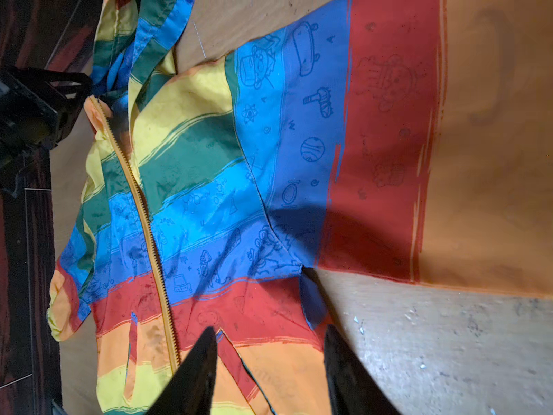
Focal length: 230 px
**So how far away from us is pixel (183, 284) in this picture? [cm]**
Pixel (183, 284) sits about 26.7 cm away.

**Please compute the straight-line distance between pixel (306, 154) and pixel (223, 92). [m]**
Straight line: 0.108 m.

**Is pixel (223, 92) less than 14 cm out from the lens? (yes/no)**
no

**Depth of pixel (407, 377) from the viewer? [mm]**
I'd say 158 mm.

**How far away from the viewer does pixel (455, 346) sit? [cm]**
Estimated at 14.5 cm.

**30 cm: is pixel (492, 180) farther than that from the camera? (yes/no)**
no

